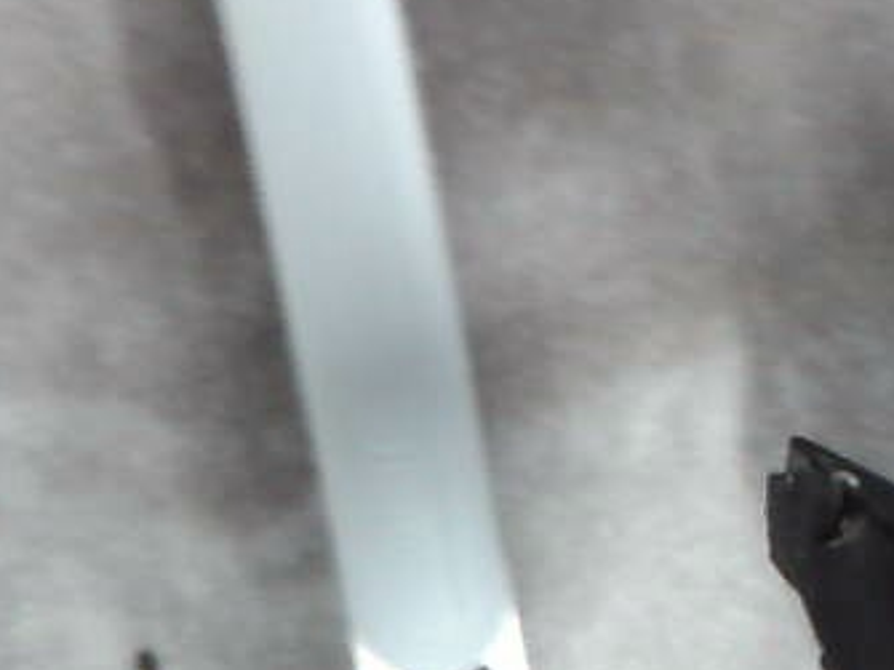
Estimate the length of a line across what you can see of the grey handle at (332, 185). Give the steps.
Real size ≈ 1.9 cm
Edge pixels: (260, 201), (430, 165)
Apparent size = √((430 - 260)² + (201 - 165)²) = 174 px
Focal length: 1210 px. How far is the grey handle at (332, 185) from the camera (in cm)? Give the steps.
Distance from the camera = focal length × real size / apparent size = 1210 × 1.9 / 174 = 13.2 cm
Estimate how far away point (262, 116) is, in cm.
13.3
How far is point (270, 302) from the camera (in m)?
0.144
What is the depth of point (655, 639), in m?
0.146
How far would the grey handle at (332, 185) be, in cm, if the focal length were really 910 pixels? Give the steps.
Distance from the camera = focal length × real size / apparent size = 910 × 1.9 / 174 = 9.9 cm
